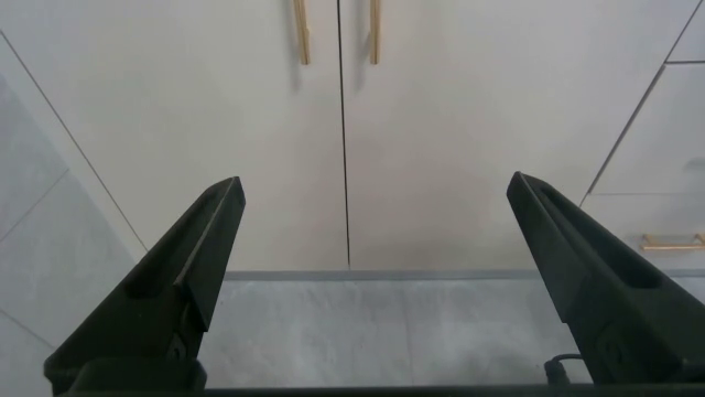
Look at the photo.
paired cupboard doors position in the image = (441, 143)
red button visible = No.
